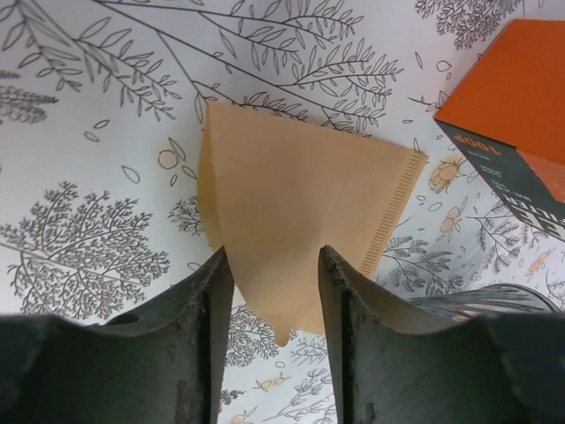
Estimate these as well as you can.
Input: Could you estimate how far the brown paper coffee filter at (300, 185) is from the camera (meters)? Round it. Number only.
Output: 0.15
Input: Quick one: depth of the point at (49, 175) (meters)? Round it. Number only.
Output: 0.12
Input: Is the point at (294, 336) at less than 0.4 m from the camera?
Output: yep
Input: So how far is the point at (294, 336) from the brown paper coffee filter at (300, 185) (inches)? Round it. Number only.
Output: 4
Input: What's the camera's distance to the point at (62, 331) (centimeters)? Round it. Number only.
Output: 3
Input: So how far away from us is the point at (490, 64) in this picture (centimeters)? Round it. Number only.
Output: 16
